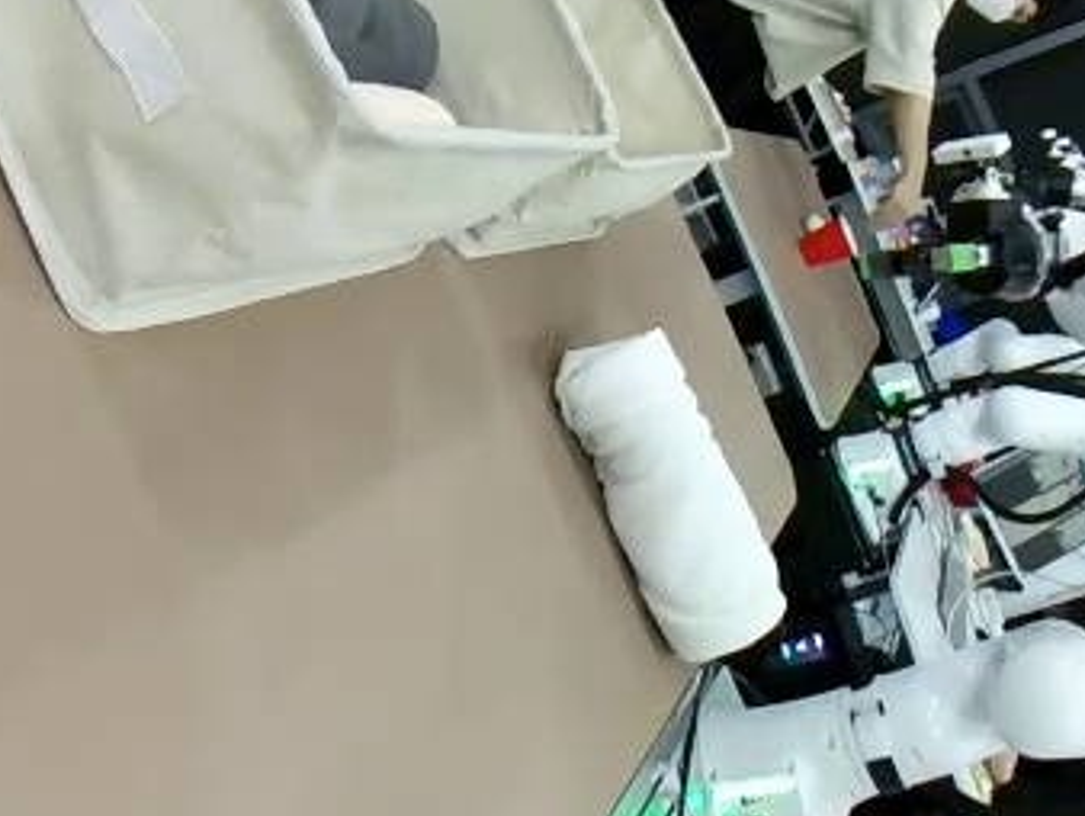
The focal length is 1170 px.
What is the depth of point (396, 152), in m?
0.365
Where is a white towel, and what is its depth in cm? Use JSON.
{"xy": [672, 493], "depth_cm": 71.1}
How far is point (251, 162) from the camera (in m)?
0.349
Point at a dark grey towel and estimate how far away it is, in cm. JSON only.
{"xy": [357, 8], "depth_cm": 50.3}
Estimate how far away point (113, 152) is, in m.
0.361
